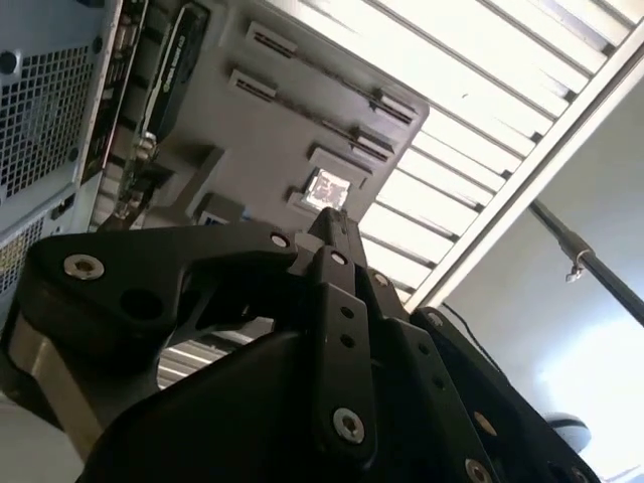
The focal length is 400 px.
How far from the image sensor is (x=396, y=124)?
0.34 metres

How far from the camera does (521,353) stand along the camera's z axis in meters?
1.53

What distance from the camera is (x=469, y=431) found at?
71 mm

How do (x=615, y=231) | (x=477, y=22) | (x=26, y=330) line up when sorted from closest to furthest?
(x=26, y=330) < (x=477, y=22) < (x=615, y=231)

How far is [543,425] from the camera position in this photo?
0.286 ft

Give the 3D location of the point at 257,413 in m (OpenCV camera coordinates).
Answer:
(-0.011, 0.029, 0.066)

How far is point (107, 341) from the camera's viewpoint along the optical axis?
0.07 m

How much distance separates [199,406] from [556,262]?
1478 mm

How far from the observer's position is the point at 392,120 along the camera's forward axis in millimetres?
335

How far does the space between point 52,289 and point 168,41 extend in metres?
0.23

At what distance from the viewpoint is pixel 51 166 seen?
269 millimetres

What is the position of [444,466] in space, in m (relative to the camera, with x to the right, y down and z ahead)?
(0.020, 0.036, 0.063)

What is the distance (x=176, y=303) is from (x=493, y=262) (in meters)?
1.36

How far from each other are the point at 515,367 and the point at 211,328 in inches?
68.75

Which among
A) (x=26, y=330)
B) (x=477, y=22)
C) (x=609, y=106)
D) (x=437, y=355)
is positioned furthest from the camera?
(x=609, y=106)

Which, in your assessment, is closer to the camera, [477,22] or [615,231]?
[477,22]

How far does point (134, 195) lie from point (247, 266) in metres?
0.26

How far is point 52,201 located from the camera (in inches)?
11.42

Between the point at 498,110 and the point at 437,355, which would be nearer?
the point at 437,355

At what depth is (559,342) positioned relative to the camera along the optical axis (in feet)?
4.94

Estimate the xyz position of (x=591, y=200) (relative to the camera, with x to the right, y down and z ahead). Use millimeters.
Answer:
(786, -117, 1148)

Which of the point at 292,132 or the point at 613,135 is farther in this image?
the point at 613,135

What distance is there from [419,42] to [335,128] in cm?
9.3
